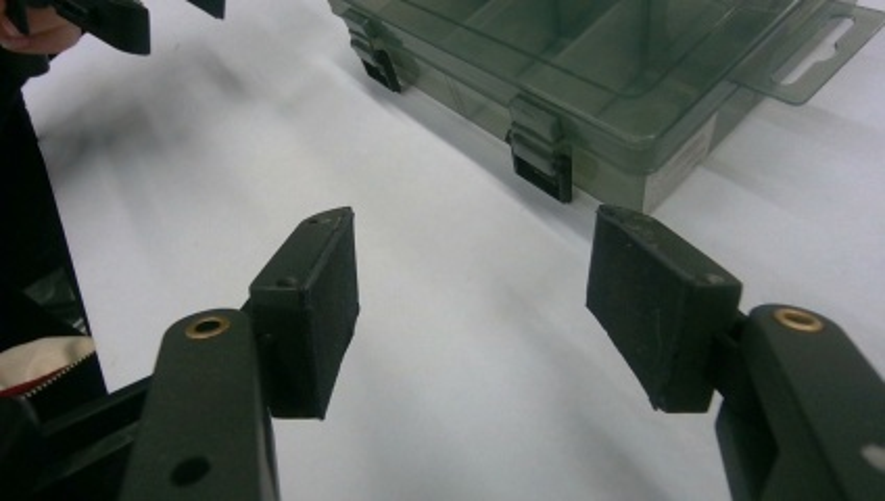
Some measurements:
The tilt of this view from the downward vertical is 35 degrees.
